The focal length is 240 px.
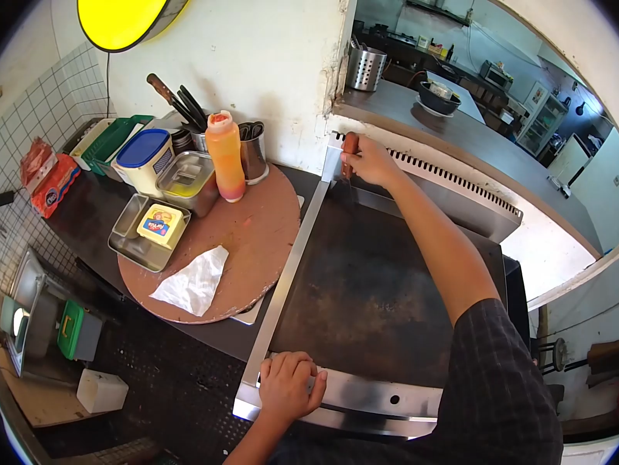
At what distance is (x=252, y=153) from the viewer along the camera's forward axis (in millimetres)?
630

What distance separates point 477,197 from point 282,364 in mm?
596

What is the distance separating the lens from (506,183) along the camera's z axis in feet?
1.644

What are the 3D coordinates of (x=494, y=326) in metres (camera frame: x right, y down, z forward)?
(0.216, 0.108, 0.199)

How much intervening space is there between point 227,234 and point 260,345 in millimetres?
328

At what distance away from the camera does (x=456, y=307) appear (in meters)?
0.266

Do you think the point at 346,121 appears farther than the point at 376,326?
Yes

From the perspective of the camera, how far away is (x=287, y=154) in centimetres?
73.8

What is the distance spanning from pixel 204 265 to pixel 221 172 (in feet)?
0.760

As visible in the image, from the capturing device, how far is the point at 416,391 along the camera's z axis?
0.383 metres

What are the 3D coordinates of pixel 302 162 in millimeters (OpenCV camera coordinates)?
(-24, -226, 752)

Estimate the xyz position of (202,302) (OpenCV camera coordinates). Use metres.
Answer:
(-0.255, 0.164, 0.507)

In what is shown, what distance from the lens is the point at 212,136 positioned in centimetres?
46.0

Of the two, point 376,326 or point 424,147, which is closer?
point 376,326

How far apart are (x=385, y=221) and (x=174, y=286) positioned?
55.4 cm

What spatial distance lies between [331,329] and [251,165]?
0.491m

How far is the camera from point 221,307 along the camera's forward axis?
0.515 metres

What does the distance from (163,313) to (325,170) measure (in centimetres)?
56.4

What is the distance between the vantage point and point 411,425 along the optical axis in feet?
1.059

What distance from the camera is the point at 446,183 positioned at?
0.517 metres
